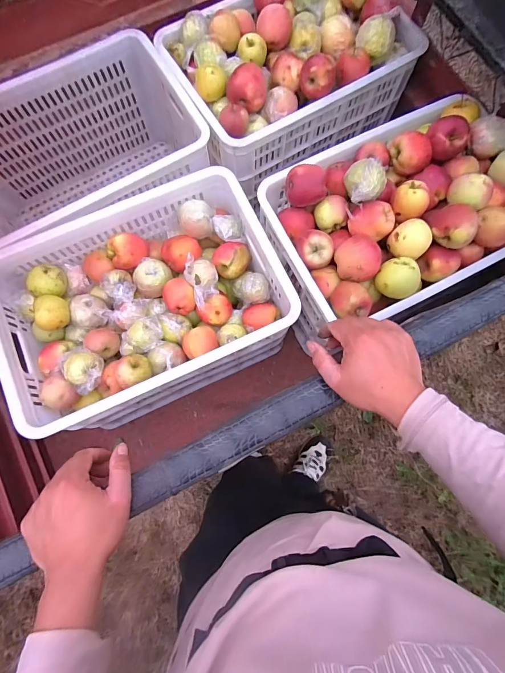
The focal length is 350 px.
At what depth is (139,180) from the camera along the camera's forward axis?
72.2 centimetres

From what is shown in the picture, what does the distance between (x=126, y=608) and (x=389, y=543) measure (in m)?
1.255

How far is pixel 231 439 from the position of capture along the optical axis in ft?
1.402

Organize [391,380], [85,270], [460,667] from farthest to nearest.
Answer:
[85,270] → [391,380] → [460,667]

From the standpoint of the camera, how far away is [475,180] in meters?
0.612

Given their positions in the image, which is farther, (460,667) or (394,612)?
(394,612)

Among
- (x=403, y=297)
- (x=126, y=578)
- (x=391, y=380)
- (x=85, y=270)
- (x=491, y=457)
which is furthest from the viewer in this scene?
(x=126, y=578)

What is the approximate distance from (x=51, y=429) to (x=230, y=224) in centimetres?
49.1

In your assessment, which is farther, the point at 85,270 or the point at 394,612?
the point at 85,270

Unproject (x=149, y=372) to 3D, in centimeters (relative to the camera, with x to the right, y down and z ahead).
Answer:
(-19.1, 6.7, 64.8)

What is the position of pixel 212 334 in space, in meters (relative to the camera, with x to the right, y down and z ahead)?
(-0.078, -0.004, 0.689)

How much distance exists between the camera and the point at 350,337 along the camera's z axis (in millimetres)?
418

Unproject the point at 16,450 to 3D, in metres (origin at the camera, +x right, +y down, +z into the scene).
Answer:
(-0.513, 0.249, 0.759)

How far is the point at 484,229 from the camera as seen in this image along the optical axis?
63.8 cm

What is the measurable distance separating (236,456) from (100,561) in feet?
0.576

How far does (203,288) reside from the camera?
68.7 centimetres

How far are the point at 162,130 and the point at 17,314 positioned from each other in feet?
2.152

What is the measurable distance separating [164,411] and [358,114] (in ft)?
2.846

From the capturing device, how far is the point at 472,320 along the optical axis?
1.510 feet

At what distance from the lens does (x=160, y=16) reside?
2.542 feet

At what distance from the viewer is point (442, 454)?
14.01 inches

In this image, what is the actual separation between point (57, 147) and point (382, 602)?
3.597 ft

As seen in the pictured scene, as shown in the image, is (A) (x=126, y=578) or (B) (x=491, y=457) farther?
(A) (x=126, y=578)
